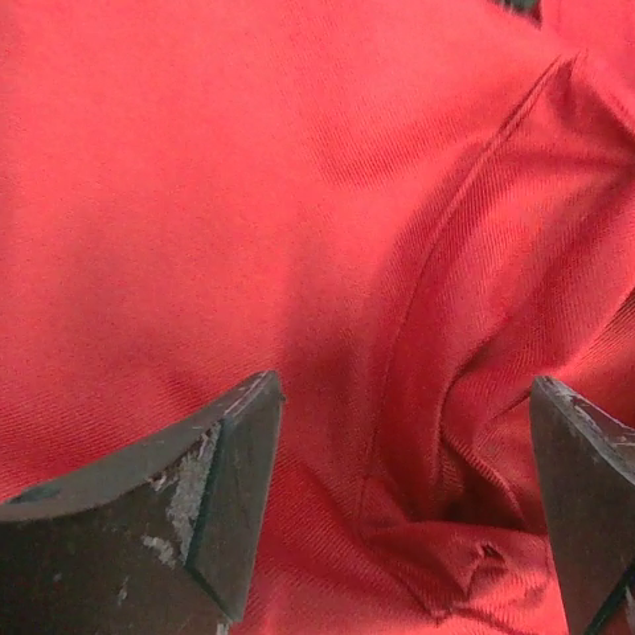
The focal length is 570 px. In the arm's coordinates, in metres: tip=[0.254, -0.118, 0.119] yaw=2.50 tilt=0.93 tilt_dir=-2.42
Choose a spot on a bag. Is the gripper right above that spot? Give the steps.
Bag: pixel (175, 197)
Going straight down, the gripper lands at: (369, 380)
Error right in the image: about -0.059 m
Error up in the image: about 0.054 m
Image right, in the arm's axes = (cos(yaw), sin(yaw)) = (cos(2.50), sin(2.50)) = (-0.801, 0.598)
Image up, in the arm's axes = (-sin(yaw), cos(yaw)) = (-0.598, -0.801)
Move = error right * image right + error up * image up = -0.059 * (-0.801, 0.598) + 0.054 * (-0.598, -0.801) = (0.015, -0.079) m
Target = tip + move = (0.254, -0.118) + (0.015, -0.079) = (0.269, -0.197) m
Distance to move = sqrt(0.015^2 + (-0.079)^2) = 0.080 m
Lined up (within 0.02 m)? 0.080 >= 0.02, so no
